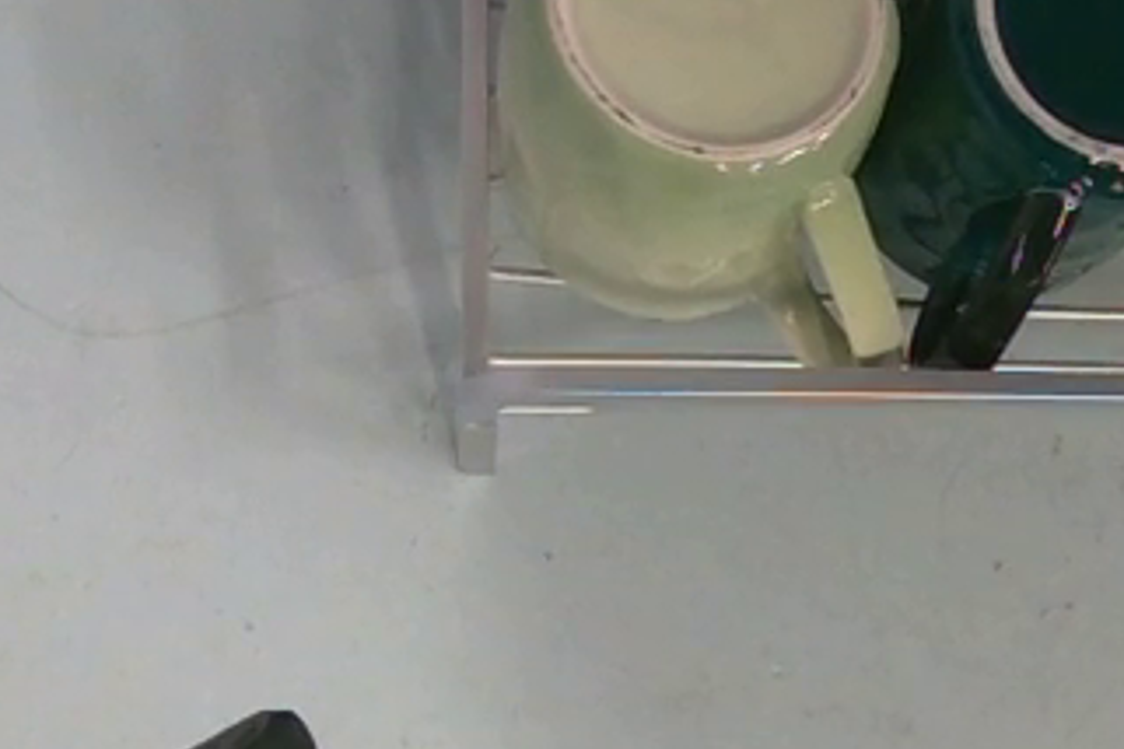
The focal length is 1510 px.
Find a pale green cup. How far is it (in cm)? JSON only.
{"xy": [698, 40], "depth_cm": 31.0}
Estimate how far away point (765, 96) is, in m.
0.311
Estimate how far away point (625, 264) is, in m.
0.353
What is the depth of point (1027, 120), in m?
0.326
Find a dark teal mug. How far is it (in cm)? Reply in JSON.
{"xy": [1090, 29], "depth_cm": 33.1}
